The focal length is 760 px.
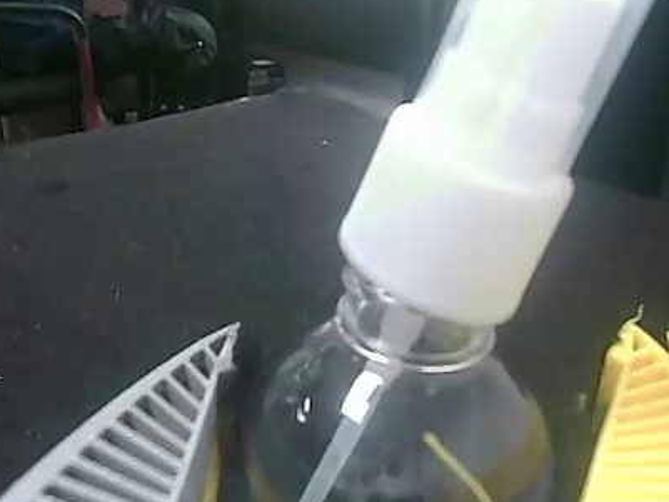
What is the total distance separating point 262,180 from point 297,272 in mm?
102

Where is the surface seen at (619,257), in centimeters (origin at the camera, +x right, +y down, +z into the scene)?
(13.8, 0.3, 37.1)

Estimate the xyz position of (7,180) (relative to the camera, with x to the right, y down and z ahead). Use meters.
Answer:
(-0.166, -0.036, 0.384)

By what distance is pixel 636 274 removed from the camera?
35.7cm

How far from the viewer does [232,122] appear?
0.502 metres

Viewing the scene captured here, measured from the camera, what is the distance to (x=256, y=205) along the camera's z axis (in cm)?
38.6

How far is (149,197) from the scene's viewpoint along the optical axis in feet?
1.255

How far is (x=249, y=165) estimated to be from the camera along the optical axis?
0.434 meters

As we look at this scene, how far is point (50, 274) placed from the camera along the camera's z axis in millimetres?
308

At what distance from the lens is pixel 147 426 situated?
0.101 meters

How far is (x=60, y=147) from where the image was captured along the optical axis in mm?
434

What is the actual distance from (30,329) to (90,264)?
0.051m

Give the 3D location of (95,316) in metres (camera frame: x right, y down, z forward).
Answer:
(-0.089, 0.024, 0.284)

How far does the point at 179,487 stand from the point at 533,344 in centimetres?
22.3

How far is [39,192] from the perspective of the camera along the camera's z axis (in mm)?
375

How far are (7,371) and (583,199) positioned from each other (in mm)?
318
